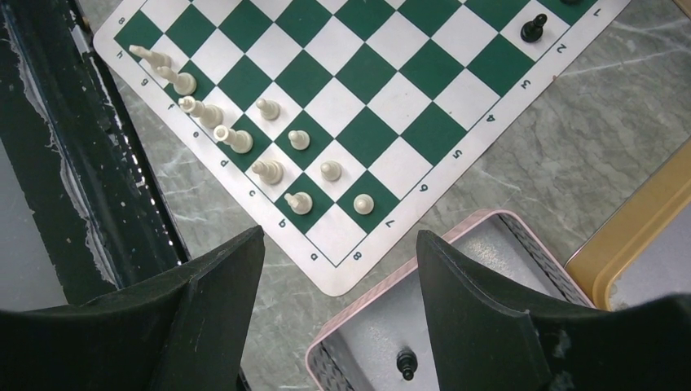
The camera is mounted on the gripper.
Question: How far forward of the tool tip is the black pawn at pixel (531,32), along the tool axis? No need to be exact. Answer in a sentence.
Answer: In the gripper's forward direction, the gap from the tips to the black pawn at pixel (531,32) measures 18 centimeters.

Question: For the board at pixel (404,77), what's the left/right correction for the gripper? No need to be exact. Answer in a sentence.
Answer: The off-center distance of the board at pixel (404,77) from the gripper centerline is 5 centimeters to the right.

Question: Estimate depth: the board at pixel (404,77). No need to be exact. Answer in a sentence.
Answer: The board at pixel (404,77) lies at roughly 28 centimeters from the camera.

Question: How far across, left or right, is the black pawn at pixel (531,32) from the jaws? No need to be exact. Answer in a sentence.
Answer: The sideways correction needed to align the end effector with the black pawn at pixel (531,32) is 14 centimeters to the right.

